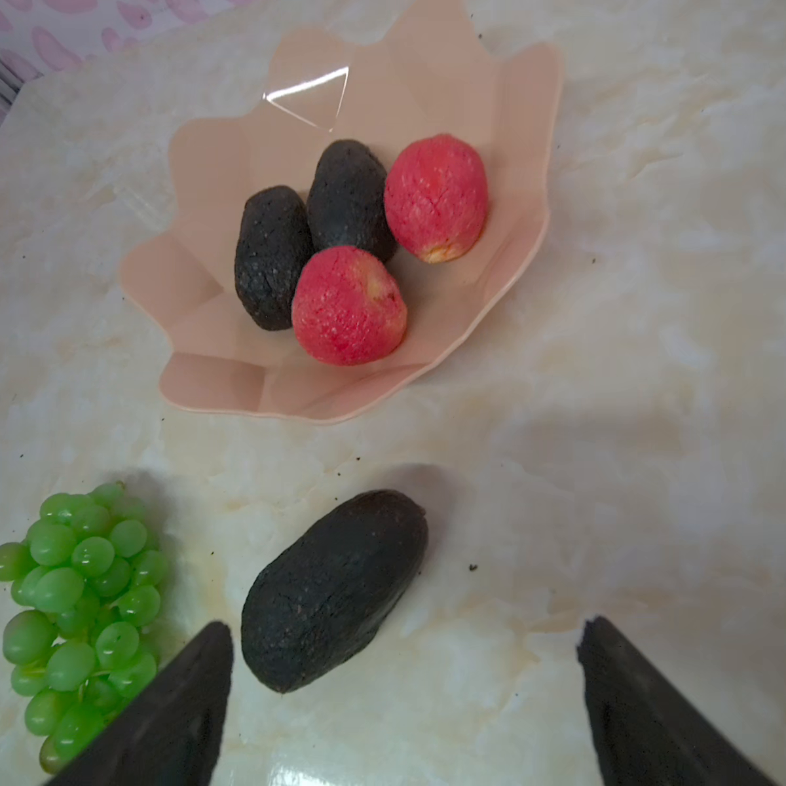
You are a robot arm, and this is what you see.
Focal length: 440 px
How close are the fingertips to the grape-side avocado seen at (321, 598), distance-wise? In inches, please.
3.5 inches
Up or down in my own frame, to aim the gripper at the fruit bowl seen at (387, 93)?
up
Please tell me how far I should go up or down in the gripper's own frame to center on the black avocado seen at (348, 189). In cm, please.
7.3 centimetres up
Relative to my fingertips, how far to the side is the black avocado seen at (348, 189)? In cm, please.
2.6 centimetres to the left
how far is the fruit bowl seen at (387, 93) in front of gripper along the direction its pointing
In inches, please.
10.7 inches
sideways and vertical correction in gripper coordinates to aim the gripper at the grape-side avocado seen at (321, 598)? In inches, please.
1.2 inches to the left; 2.3 inches down
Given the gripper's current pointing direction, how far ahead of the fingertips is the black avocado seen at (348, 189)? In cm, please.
19.3 centimetres
